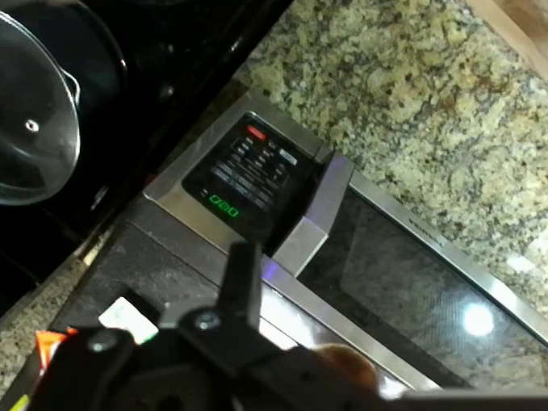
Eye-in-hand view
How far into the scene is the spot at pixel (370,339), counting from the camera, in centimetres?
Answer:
Looks like 45.5 centimetres.
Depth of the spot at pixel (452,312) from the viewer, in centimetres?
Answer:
Estimated at 61.0 centimetres.
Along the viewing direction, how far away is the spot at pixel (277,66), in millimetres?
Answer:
Close to 657 millimetres.
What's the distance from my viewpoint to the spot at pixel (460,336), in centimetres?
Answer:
Looks like 59.2 centimetres.
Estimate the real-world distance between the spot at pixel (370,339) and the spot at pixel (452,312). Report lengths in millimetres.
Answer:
~191 millimetres
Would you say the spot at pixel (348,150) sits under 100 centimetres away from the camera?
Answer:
Yes
